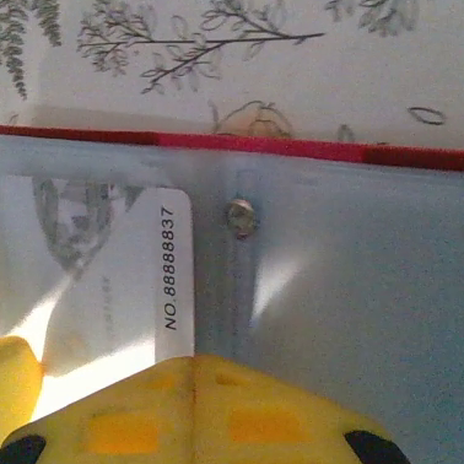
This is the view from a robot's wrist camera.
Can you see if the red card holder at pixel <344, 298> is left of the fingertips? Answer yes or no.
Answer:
no
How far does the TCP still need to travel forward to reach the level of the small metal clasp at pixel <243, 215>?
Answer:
Something like 11 mm.
